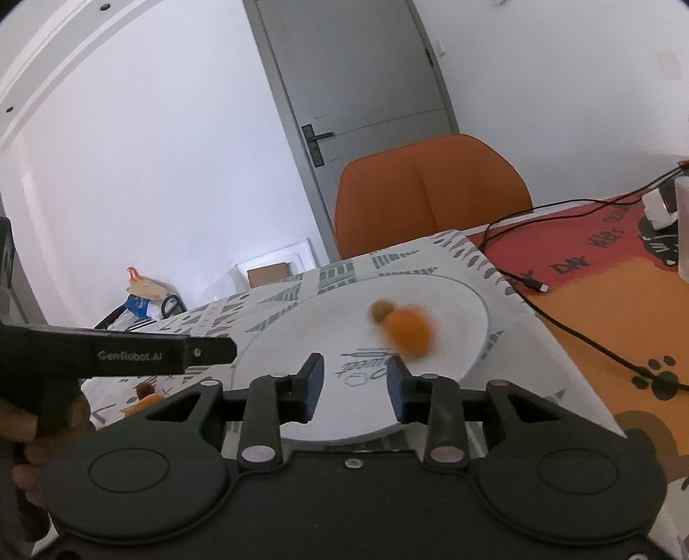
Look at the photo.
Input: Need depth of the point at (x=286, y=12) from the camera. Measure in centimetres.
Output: 125.9 centimetres.
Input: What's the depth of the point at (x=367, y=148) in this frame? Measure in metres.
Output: I'd say 1.579 metres.
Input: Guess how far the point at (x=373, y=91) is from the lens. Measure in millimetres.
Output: 1463 millimetres or so.
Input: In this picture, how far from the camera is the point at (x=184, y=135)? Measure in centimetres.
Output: Around 150.6 centimetres.
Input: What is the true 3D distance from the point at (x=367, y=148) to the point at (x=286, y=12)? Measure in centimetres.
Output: Looks like 94.6 centimetres.
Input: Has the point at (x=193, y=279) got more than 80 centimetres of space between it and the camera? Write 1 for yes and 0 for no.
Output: 1
